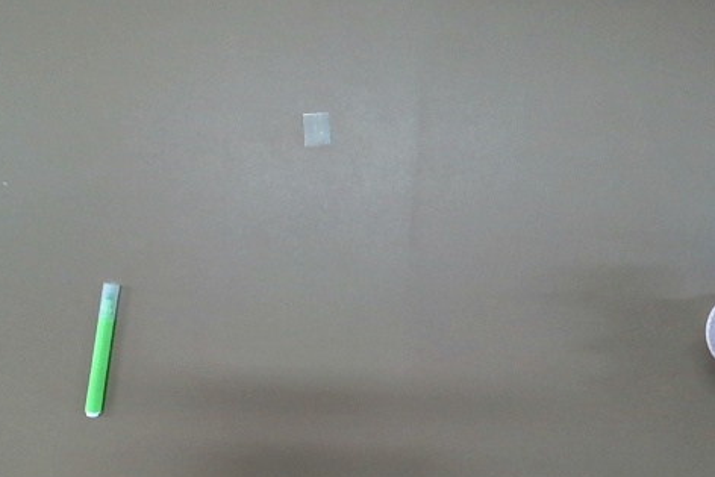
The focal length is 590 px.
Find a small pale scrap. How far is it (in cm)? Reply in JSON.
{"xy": [315, 120], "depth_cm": 53.7}
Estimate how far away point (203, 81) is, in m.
0.540
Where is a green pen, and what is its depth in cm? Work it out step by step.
Pixel: (111, 289)
Opposite edges: (92, 417), (111, 284)
Size in pixels = √((111 - 92)² + (417 - 284)²) = 134 px
Physical size ≈ 13.3 cm
Distance from the camera = focal length × physical size / size in pixels = 590 × 13.3 / 134 = 58.6 cm
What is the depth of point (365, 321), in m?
0.553
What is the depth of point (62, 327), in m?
0.570
